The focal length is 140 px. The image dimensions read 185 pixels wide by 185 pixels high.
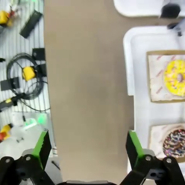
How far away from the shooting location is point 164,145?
338 millimetres

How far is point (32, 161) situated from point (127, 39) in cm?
34.5

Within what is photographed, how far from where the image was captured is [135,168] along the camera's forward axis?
0.088 m

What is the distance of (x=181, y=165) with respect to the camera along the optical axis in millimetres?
350

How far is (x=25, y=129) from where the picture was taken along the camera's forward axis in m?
0.557

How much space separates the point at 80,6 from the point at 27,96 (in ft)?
1.545

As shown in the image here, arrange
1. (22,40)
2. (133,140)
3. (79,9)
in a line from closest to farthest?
1. (133,140)
2. (79,9)
3. (22,40)

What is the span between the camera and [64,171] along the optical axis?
481 millimetres

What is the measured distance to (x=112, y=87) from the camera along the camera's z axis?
393 millimetres

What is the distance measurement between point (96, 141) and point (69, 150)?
0.111 meters

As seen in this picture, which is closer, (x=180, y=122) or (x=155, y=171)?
(x=155, y=171)

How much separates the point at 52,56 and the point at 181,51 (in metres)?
0.386

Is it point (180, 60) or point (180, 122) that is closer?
point (180, 60)

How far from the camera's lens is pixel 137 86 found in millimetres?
365

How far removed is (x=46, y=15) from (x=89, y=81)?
11.04 inches

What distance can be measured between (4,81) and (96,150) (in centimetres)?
60.2

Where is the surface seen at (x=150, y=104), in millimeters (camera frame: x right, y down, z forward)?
(162, 33, 363)

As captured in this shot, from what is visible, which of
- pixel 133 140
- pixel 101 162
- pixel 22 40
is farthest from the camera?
pixel 22 40

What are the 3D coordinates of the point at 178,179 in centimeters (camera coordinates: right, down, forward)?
(6.0, 5.8, 6.8)

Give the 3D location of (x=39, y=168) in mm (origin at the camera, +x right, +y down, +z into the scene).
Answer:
(-37, 55, 85)

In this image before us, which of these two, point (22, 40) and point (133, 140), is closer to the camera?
point (133, 140)

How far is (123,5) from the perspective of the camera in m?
0.338

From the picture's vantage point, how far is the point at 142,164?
0.090m
